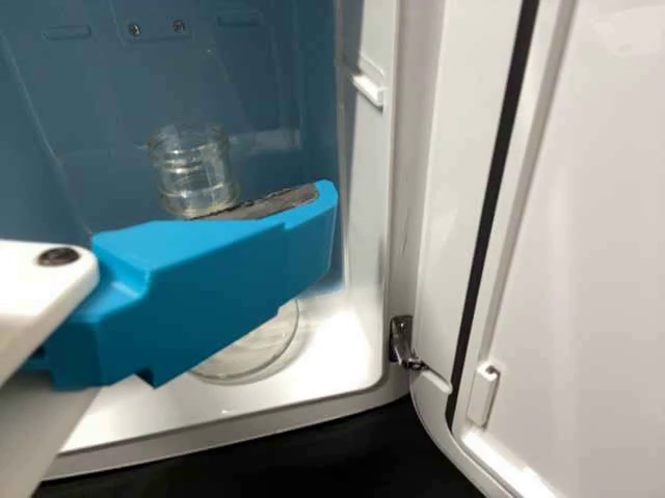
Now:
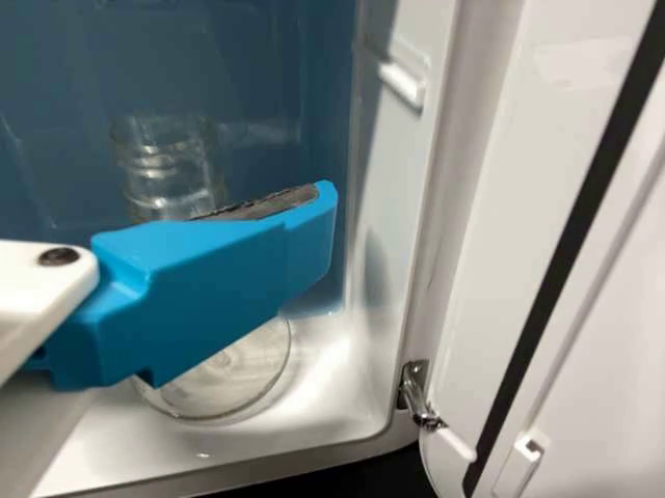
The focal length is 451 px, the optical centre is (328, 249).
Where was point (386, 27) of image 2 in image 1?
[355, 47]
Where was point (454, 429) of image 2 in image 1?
[434, 369]
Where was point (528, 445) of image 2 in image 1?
[487, 369]
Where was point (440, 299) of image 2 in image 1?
[412, 260]
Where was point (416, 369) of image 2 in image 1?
[402, 325]
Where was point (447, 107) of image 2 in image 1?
[399, 105]
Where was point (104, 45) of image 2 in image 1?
[129, 72]
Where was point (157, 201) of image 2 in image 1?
[183, 194]
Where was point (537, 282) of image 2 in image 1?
[474, 234]
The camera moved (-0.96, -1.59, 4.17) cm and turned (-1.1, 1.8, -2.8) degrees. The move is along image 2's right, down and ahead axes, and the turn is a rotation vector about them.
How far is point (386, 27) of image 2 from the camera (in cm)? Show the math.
Match in image 1: (355, 47)
Lens distortion: small
With the camera's turn undone = (355, 47) rotated by (1.1, -1.8, 2.8) degrees = (351, 38)
Parallax in x = 351 - 386 = -35 px
Pixels from centre = 351 - 328 = 23 px
Depth = (focal length · move right - pixels from centre · move ahead) / parallax = (451 · (-0.96) - 23 · 4.17) / (-35) = (-432.96 - 95.91) / (-35) = -528.87 / (-35) = 15.1 cm
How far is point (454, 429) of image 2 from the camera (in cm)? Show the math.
Match in image 1: (434, 369)
Lens distortion: small
With the camera's turn undone = (434, 369) rotated by (1.1, -1.8, 2.8) degrees = (413, 364)
Parallax in y = 364 - 429 = -65 px
Pixels from centre = 364 - 249 = 115 px
Depth = (focal length · move down - pixels from centre · move ahead) / parallax = (451 · (-1.59) - 115 · 4.17) / (-65) = (-717.09 - 479.55) / (-65) = -1196.64 / (-65) = 18.4 cm
